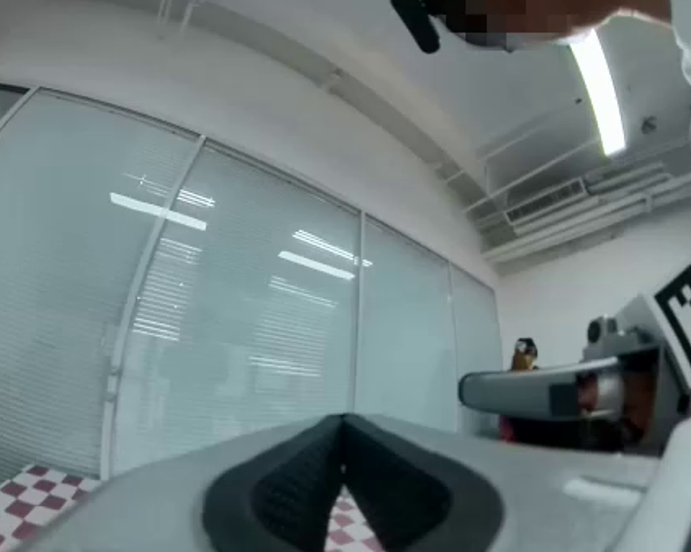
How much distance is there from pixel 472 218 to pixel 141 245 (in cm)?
331.3

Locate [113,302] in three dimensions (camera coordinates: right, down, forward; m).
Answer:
(-0.876, 0.087, 0.710)

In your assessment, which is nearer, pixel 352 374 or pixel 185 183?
pixel 185 183

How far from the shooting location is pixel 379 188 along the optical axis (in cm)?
189.5

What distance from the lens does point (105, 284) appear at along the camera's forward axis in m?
0.71

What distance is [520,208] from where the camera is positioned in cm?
244.4

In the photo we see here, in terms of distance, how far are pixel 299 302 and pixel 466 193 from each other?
8.662 ft

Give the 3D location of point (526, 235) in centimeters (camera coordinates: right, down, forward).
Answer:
(204.5, -47.8, 244.4)

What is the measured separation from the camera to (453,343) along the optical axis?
1.91 metres

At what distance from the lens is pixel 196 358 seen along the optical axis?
0.86 m

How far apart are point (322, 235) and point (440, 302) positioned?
1.14 m

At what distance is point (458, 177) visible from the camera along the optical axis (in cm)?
265.6

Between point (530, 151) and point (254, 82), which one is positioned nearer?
point (254, 82)

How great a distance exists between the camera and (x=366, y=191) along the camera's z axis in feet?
5.84

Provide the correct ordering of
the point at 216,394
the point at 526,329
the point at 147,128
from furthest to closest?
the point at 526,329 > the point at 147,128 > the point at 216,394

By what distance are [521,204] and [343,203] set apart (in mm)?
1979

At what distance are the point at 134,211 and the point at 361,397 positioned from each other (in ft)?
4.71

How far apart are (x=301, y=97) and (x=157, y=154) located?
48.41 inches

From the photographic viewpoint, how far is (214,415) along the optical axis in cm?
82.4

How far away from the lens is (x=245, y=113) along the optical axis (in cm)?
134.6

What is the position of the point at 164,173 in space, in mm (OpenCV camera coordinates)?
(-853, -503, 968)

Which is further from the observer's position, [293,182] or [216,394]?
[293,182]

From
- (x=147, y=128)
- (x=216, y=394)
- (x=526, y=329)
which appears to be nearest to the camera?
(x=216, y=394)
